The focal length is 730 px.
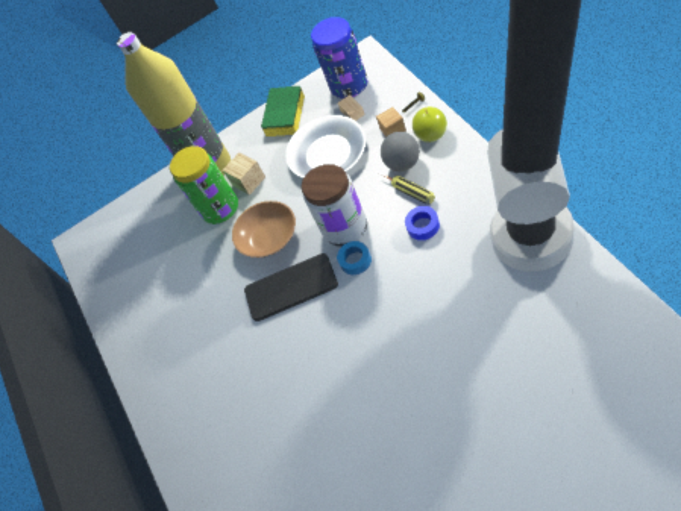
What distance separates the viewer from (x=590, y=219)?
1.846m

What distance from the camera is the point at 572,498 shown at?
2.942ft

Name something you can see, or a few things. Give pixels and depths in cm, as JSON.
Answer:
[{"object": "sponge", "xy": [282, 111], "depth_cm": 134.6}, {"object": "bottle", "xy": [169, 102], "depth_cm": 117.2}, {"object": "phone", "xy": [290, 287], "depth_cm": 116.2}, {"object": "bowl", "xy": [264, 229], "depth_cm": 124.3}]

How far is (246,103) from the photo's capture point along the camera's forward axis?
2.407m

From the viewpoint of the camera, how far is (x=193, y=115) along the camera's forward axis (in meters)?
1.222

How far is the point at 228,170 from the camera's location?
1.280 meters

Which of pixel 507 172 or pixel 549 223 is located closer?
pixel 507 172

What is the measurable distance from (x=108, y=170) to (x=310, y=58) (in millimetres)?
768

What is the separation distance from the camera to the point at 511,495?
91.7 cm

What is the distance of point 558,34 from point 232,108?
1.798m

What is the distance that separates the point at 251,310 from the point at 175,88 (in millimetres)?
375

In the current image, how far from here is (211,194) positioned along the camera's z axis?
121.4 centimetres

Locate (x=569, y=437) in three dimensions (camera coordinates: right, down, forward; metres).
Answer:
(0.295, 0.235, 0.936)

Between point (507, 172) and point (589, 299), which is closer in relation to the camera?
point (507, 172)

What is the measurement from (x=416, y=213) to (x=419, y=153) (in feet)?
0.369

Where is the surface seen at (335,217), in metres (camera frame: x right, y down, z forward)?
(-0.007, -0.058, 1.113)

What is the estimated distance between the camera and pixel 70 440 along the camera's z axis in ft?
3.232
